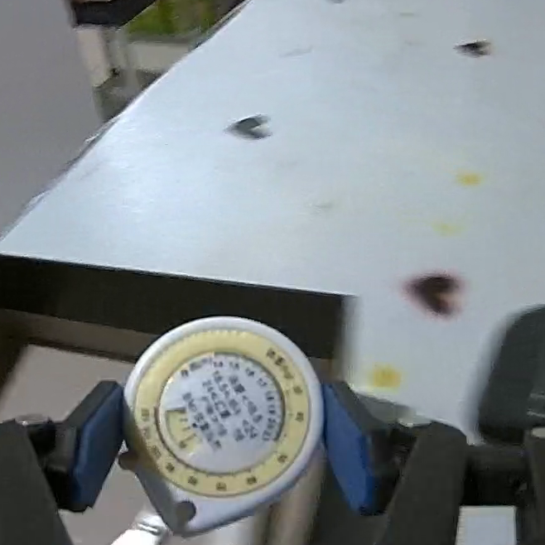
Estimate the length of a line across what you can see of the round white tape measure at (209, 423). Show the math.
Physical span ≈ 4.3 cm
Opposite edges: (134, 461), (315, 370)
Span in the image = √((315 - 134)² + (461 - 370)²) = 203 px
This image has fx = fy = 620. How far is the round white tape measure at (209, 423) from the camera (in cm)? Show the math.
Depth = focal length · physical span / span in the image = 620 · 4.3 / 203 = 13.1 cm
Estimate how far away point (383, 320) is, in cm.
30.8
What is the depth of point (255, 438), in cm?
12.2
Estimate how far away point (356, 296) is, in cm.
32.3
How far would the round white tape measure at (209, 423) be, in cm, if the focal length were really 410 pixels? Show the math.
Depth = focal length · physical span / span in the image = 410 · 4.3 / 203 = 8.7 cm
